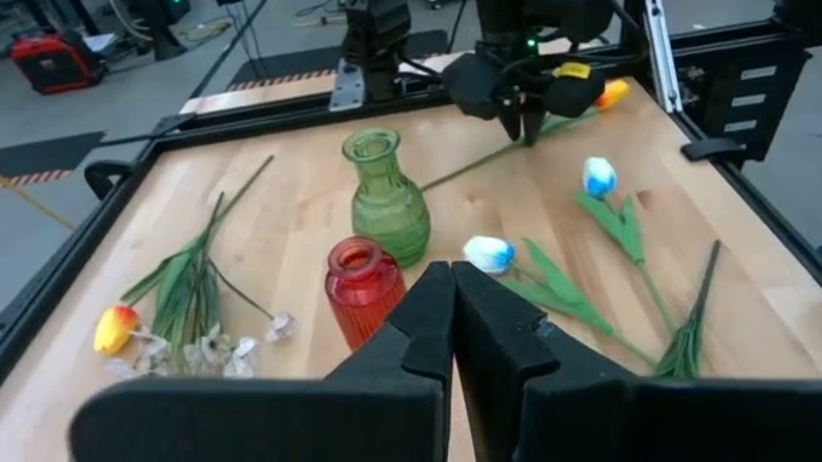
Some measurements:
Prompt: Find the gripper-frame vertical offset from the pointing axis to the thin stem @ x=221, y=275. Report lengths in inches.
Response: down: 7.2 inches

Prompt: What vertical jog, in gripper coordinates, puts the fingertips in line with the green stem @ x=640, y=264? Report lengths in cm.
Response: down: 13.0 centimetres

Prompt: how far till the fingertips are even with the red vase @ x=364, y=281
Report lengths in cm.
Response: 16.5 centimetres

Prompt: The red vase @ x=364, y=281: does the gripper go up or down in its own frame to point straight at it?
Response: down

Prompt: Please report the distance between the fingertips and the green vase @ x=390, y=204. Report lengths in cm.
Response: 30.6 centimetres

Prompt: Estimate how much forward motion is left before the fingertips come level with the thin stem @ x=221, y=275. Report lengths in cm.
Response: 34.8 centimetres

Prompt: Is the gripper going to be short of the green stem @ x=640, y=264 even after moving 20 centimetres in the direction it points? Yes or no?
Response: yes

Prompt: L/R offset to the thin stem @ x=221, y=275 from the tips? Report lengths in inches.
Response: left: 8.3 inches

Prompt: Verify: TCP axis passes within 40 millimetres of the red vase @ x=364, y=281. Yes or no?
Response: no

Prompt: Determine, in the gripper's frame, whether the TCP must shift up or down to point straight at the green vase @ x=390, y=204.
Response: down

